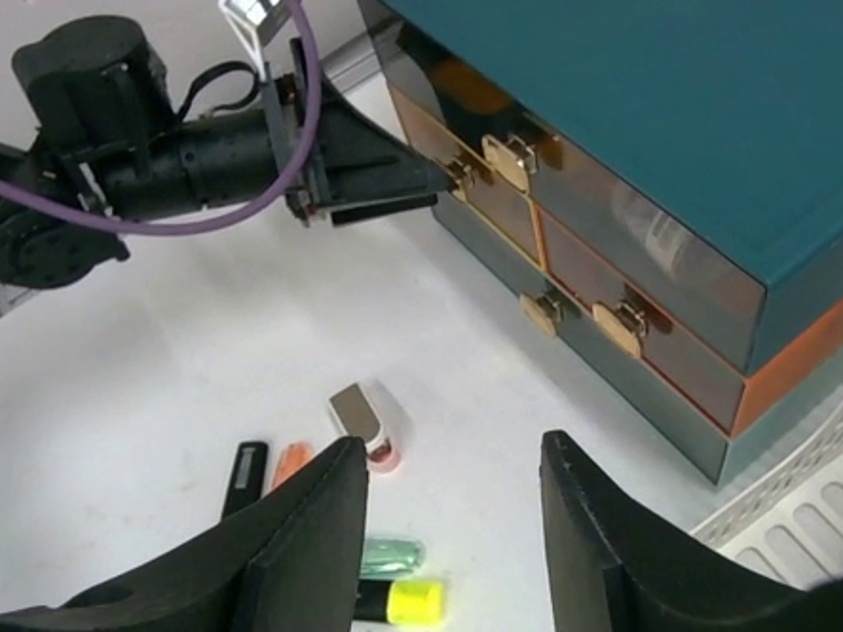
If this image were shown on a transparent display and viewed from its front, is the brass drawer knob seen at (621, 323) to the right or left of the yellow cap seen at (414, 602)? Right.
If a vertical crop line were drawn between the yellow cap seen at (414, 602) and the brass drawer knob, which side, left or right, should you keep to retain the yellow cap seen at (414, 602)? Left.
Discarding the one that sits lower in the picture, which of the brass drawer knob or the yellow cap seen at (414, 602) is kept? The brass drawer knob.
